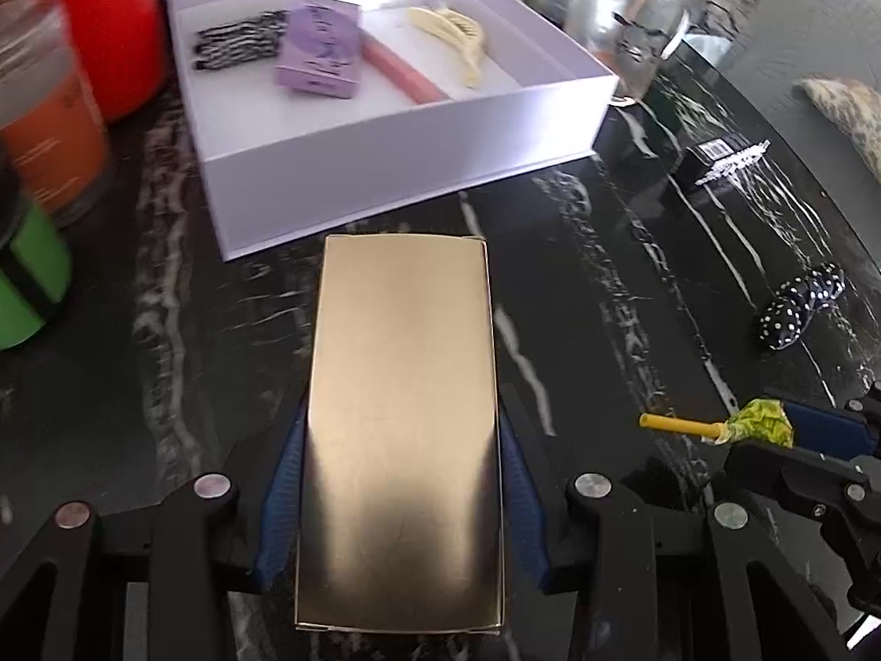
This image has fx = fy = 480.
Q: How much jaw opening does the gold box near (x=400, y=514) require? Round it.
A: About 4 cm.
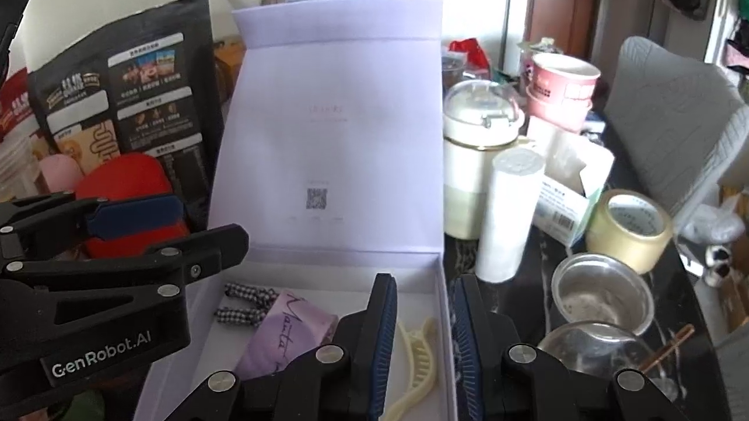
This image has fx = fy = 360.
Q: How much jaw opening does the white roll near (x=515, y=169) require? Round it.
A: About 4 cm.
